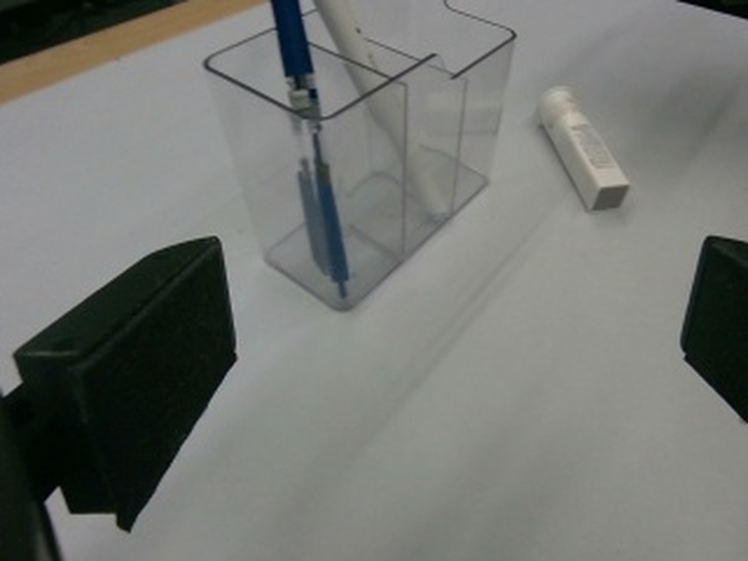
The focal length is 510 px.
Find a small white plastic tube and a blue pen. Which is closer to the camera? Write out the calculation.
Small white plastic tube: at (592, 169), depth: about 27.8 cm
Blue pen: at (326, 232), depth: about 20.2 cm
Comparison: 20.2 < 27.8
Closer to the camera: blue pen
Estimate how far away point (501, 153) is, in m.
0.318
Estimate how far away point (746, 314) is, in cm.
7.9
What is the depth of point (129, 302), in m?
0.069
